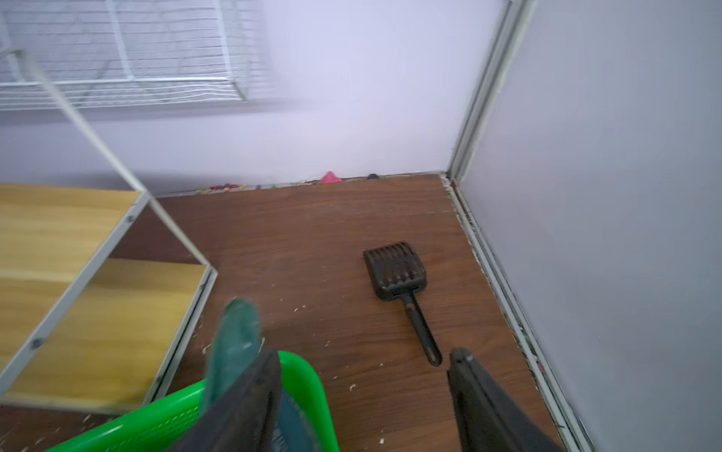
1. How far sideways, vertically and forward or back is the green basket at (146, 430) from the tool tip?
230 mm to the left, 218 mm down, 82 mm forward
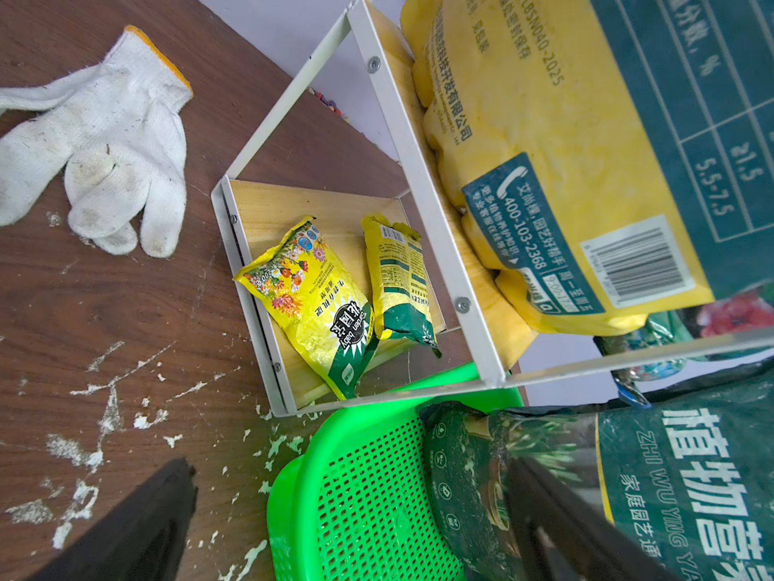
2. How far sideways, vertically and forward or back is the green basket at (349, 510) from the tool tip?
4 mm to the right, 218 mm down, 120 mm forward
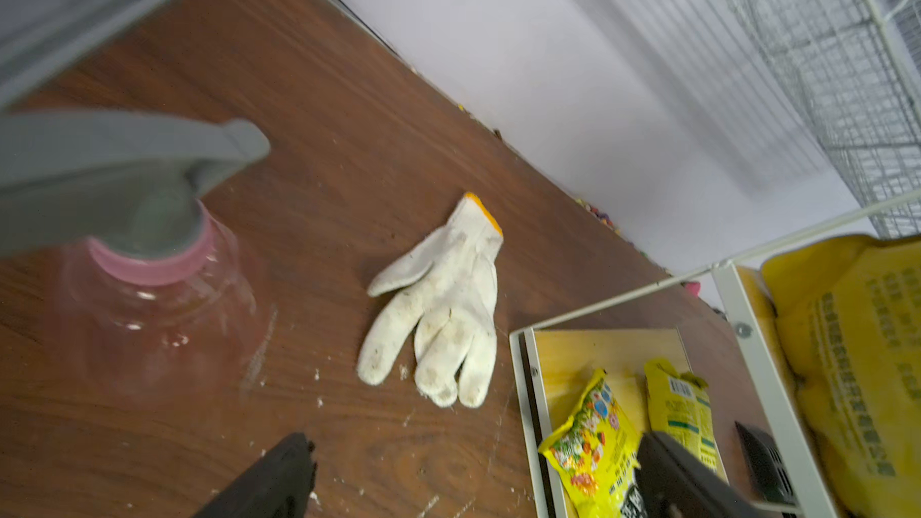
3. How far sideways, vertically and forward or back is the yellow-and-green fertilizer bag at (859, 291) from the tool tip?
185 mm to the right, 1 mm up, 75 mm forward
